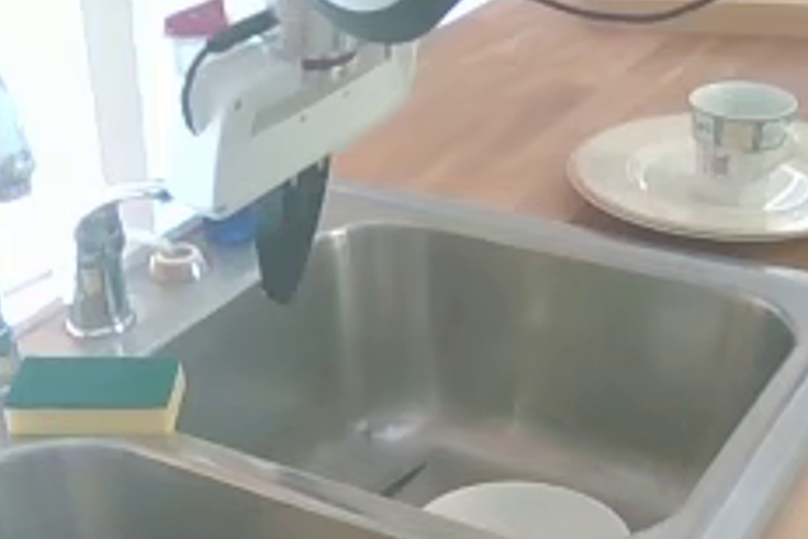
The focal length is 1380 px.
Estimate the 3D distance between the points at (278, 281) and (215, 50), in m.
0.187
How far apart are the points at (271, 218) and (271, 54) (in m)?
0.113
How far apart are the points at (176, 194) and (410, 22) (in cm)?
18.8
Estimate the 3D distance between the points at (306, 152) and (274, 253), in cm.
7.6
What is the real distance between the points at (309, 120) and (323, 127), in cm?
1.8
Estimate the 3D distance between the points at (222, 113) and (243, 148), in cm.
3.0
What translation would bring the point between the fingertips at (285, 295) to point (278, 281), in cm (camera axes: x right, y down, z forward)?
-0.4, -0.7, -1.6
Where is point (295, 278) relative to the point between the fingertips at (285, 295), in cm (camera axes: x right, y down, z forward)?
0.7, -0.8, -1.9
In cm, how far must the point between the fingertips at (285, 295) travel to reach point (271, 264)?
2.9
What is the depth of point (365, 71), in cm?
80.2
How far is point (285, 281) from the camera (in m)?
0.843
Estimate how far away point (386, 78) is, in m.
0.822
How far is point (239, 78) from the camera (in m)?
0.699
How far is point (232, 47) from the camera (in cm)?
69.9
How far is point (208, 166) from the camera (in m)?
0.710
